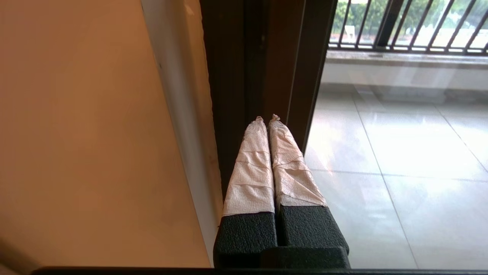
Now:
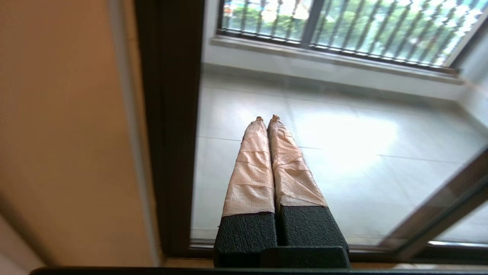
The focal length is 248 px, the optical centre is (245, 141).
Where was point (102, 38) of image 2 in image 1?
[174, 165]
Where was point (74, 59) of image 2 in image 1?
[142, 181]
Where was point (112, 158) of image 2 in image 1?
[187, 258]
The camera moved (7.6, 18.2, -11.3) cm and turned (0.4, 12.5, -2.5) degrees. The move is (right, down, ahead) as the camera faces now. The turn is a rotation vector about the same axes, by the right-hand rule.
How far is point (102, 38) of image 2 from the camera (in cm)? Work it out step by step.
In image 1: (174, 165)
Lens distortion: small
Without the rotation = (174, 165) rotated by (-0.4, -12.5, 2.5) degrees = (109, 164)
Disparity in y = 164 - 38 = 126 px
Pixels from centre = 164 - 141 = 23 px
Depth = (focal length * move down - pixels from centre * move ahead) / disparity = (248 * 18.2 - 23 * (-11.3)) / 126 = (4513.6 - (-259.9)) / 126 = 4773.5 / 126 = 37.9 cm
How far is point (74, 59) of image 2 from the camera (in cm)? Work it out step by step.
In image 1: (142, 181)
Lens distortion: small
Without the rotation = (142, 181) rotated by (-0.4, -12.5, 2.5) degrees = (69, 182)
Disparity in y = 182 - 59 = 123 px
Pixels from centre = 182 - 141 = 41 px
Depth = (focal length * move down - pixels from centre * move ahead) / disparity = (248 * 18.2 - 41 * (-11.3)) / 123 = (4513.6 - (-463.3)) / 123 = 4976.9 / 123 = 40.5 cm
